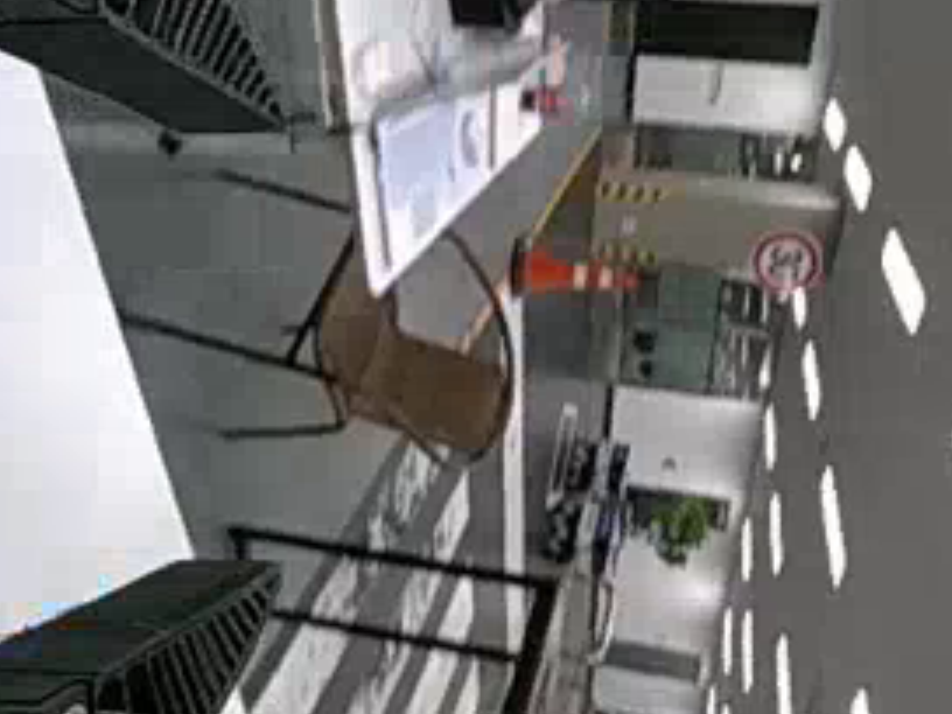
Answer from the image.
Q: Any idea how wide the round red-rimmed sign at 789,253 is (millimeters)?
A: Close to 423 mm.
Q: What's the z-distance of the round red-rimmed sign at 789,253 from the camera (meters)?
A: I'd say 4.841 m.
